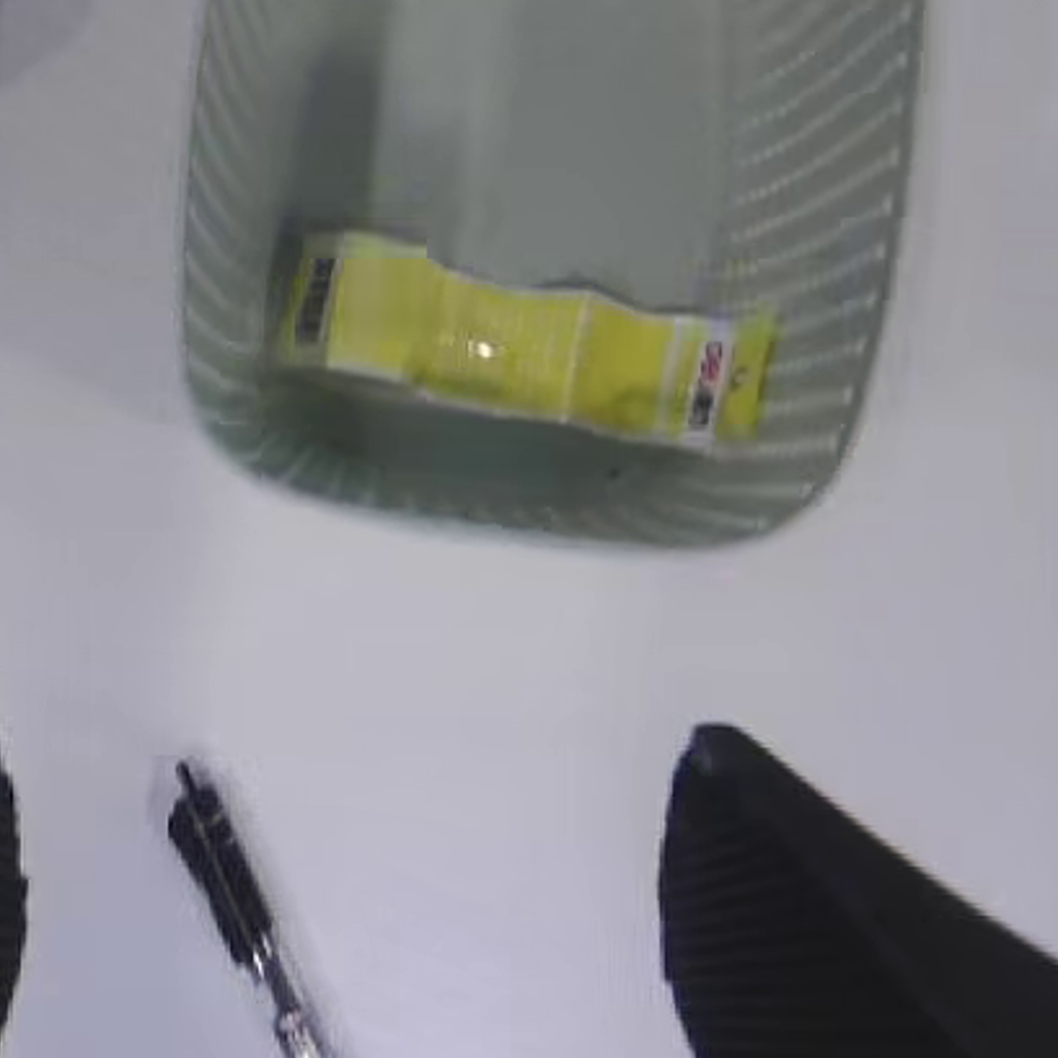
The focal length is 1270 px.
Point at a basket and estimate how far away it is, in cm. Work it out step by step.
Pixel: (810, 239)
Edges: (182, 237), (896, 237)
Size in pixels = 896 − 182 = 714 px
Actual size ≈ 20.3 cm
Depth = focal length × actual size ÷ size in pixels = 1270 × 20.3 ÷ 714 = 36.1 cm
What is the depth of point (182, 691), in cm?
35.3
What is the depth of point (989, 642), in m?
0.36
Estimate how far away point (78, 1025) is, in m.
0.35
